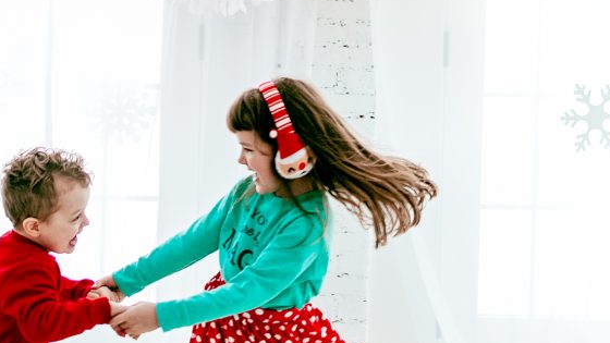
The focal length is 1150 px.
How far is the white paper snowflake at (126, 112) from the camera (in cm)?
324.2
